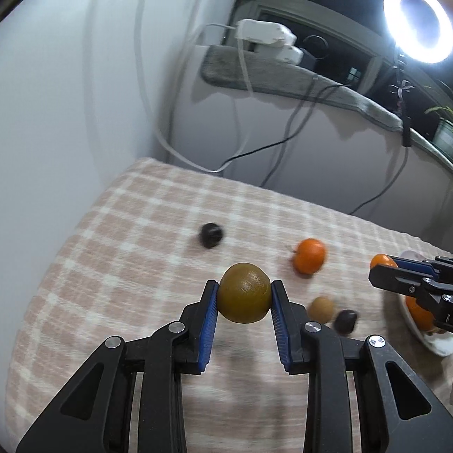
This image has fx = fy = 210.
For someone standing across from the camera and looking straight back at it, is the olive-brown round fruit at (244, 292) to the left or right of the tan fruit at (322, 308)?
[A] right
[B] left
Answer:
A
A rangefinder aimed at the olive-brown round fruit at (244, 292) accidentally measured the tan fruit at (322, 308) instead. Is the resulting reading for the olive-brown round fruit at (244, 292) too high or too low?
[A] too low
[B] too high
Answer:
B
If a tool sweeps the tan fruit at (322, 308) rightward in the camera image, does the tan fruit at (322, 308) get closer to the olive-brown round fruit at (244, 292)?
[A] yes
[B] no
Answer:
B
Which side, right or left, should the arm veer to deliberately nudge the checked cloth at (127, 251)?
[A] right
[B] left
Answer:
B
Pushing the checked cloth at (127, 251) from its left side in the image, would it travel toward the middle or the edge of the photo?
[A] the edge
[B] the middle
Answer:
B
Suppose the tan fruit at (322, 308) and the olive-brown round fruit at (244, 292) were shifted, keeping their distances from the camera, so it looked straight through both. Which would be in front, the olive-brown round fruit at (244, 292) or the tan fruit at (322, 308)?
[A] the olive-brown round fruit
[B] the tan fruit
Answer:
A
